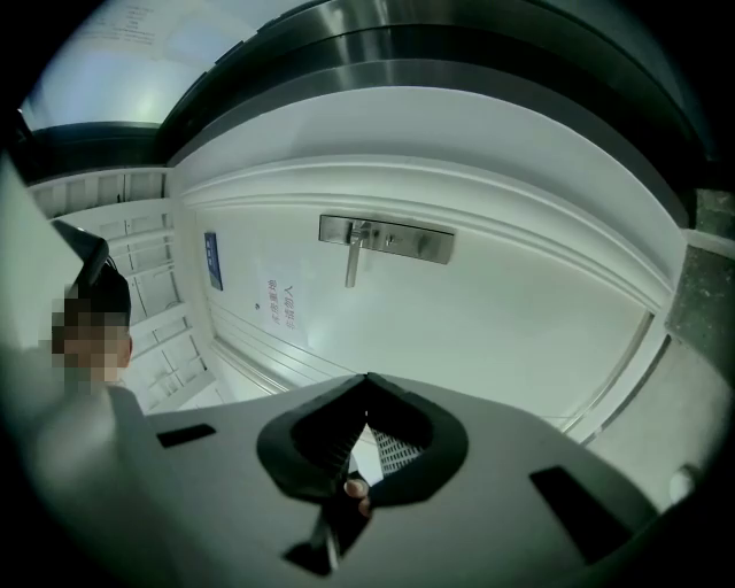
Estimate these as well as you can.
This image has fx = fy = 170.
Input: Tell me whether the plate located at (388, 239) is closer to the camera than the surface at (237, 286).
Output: Yes.
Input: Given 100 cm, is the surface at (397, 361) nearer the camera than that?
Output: Yes.
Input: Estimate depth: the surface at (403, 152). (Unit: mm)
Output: 302 mm.
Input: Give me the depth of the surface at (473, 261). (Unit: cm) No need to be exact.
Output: 37 cm.
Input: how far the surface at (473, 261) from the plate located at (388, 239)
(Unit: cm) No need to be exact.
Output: 21 cm.
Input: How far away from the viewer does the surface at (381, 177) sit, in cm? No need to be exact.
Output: 33 cm.
